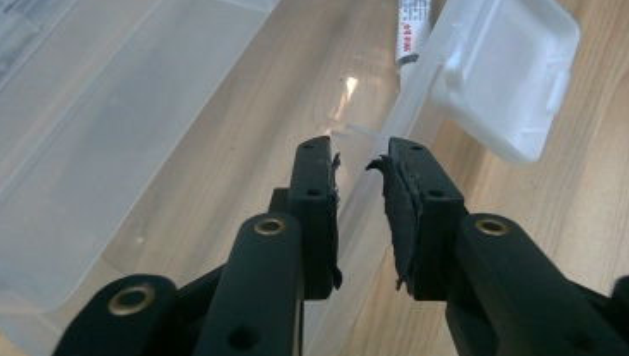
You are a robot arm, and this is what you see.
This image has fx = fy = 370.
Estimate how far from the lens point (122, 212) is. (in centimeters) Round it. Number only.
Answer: 25
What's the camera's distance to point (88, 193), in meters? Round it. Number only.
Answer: 0.26
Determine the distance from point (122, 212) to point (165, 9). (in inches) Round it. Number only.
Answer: 7
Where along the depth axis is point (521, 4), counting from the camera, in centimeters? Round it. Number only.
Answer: 14
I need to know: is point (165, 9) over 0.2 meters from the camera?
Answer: yep
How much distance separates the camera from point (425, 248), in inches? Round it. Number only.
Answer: 3
